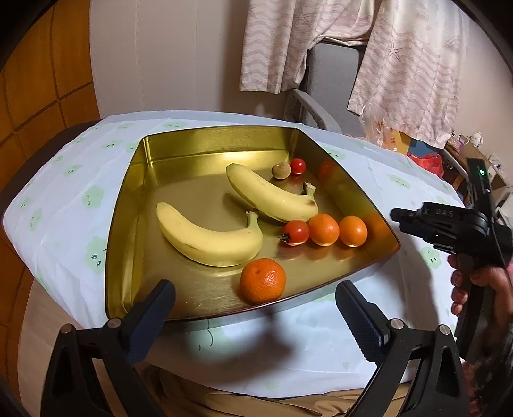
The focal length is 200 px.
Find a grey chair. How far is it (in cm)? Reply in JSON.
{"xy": [324, 83], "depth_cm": 77.3}
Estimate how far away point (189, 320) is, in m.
0.113
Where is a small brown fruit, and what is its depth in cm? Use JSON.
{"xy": [281, 171], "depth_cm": 28.9}
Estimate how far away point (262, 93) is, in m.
1.063
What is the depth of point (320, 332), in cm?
15.7
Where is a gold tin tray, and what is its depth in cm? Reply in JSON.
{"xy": [221, 144], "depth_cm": 31.8}
